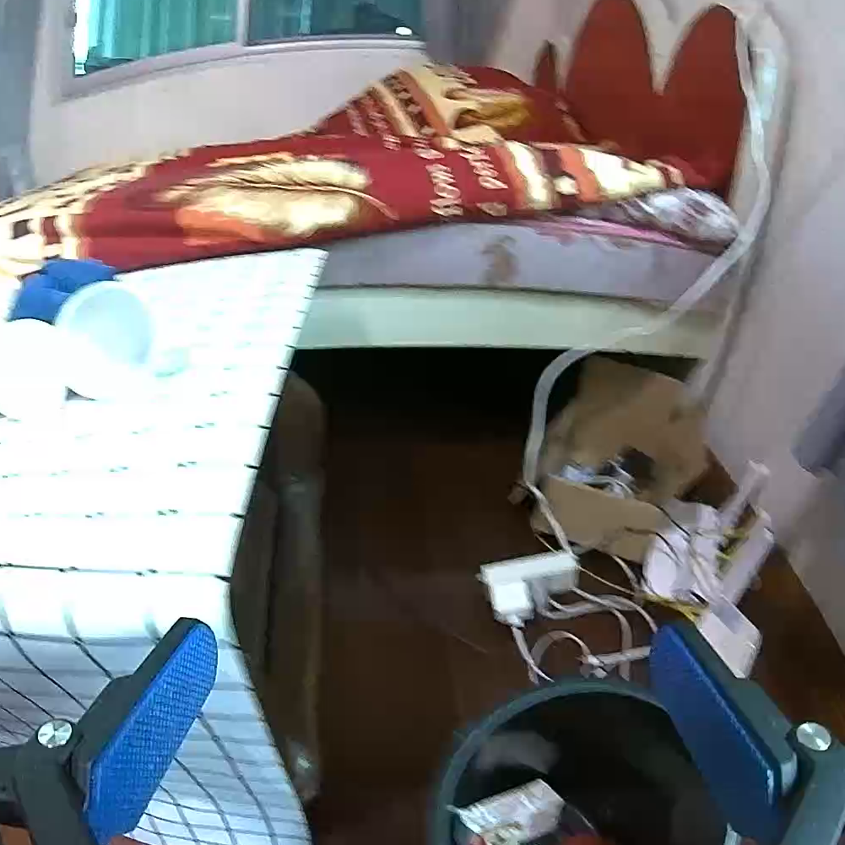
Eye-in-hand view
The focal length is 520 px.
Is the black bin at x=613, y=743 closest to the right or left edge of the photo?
Right.
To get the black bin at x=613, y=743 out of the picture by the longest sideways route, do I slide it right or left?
Left.
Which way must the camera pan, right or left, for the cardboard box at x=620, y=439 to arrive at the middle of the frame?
Right.
